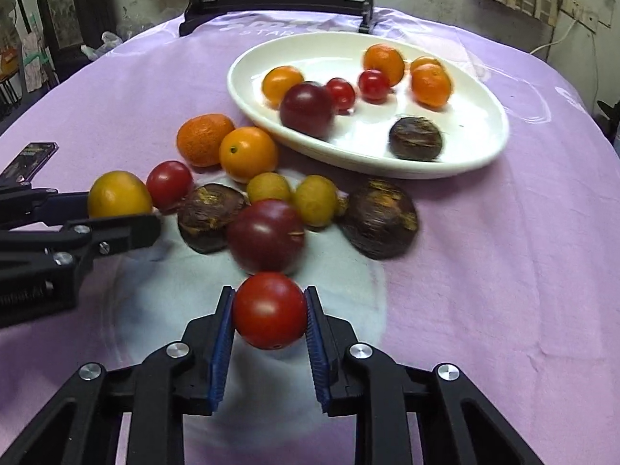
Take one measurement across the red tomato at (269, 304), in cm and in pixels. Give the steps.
Real size ≈ 3.0 cm
Opposite edges: (268, 272), (271, 350)
Apparent size = √((271 - 268)² + (350 - 272)²) = 78 px
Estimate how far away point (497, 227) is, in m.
0.16
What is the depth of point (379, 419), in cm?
5.0
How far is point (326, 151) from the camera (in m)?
0.16
